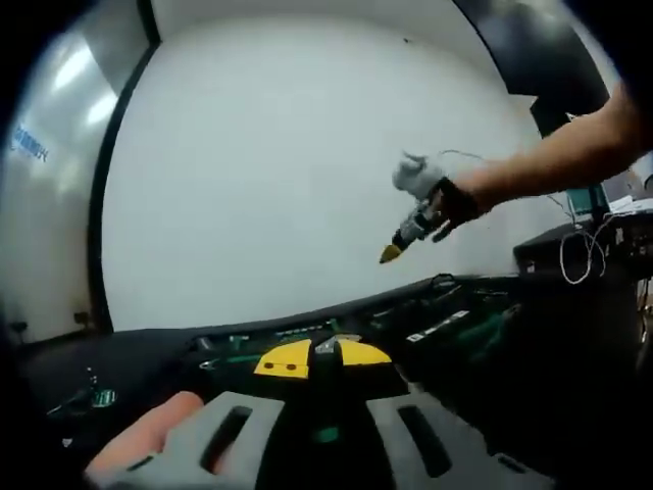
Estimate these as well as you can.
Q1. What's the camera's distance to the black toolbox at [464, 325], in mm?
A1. about 206 millimetres

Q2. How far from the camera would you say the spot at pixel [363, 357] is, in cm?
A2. about 8.2 centimetres

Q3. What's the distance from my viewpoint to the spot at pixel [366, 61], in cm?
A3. about 81.1 centimetres

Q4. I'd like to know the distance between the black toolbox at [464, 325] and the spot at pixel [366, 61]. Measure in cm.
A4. about 120.2 centimetres

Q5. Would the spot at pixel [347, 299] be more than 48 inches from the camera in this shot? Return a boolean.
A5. false

